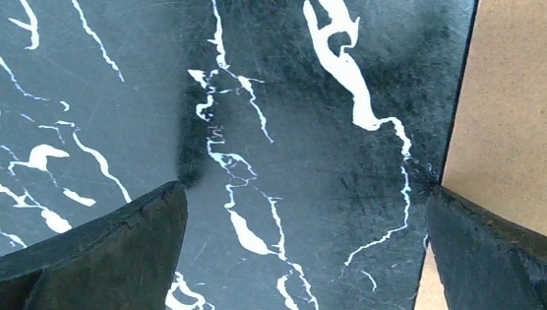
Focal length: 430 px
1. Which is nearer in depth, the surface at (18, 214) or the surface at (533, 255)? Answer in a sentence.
Of the surface at (18, 214) and the surface at (533, 255), the shallower in depth is the surface at (533, 255).
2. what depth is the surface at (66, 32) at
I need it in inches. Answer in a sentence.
The picture puts the surface at (66, 32) at a depth of 4.8 inches.
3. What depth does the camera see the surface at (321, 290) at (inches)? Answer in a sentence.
The surface at (321, 290) appears at a camera distance of 7.4 inches.
